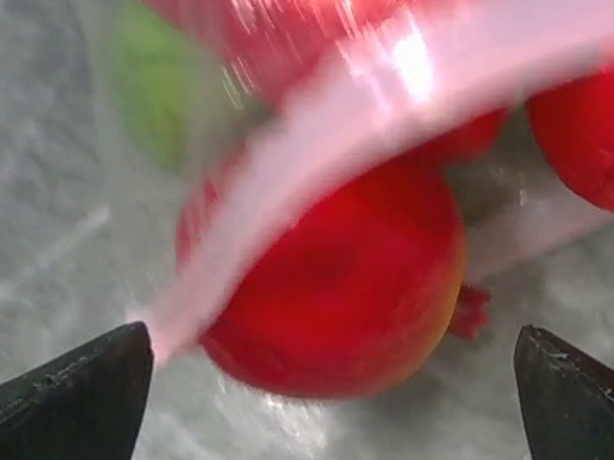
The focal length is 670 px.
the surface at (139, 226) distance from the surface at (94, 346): 12 cm
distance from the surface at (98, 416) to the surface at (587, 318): 14 cm
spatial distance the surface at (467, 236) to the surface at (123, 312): 13 cm
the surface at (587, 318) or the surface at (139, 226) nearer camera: the surface at (587, 318)
